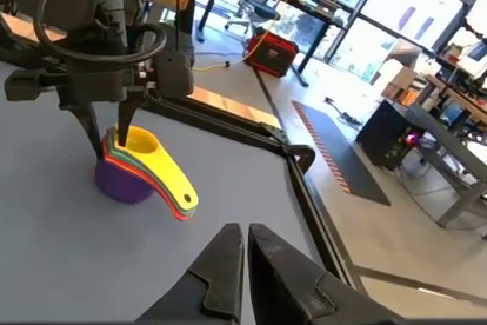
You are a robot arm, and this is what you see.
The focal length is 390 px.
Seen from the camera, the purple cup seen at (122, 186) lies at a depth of 450 mm.
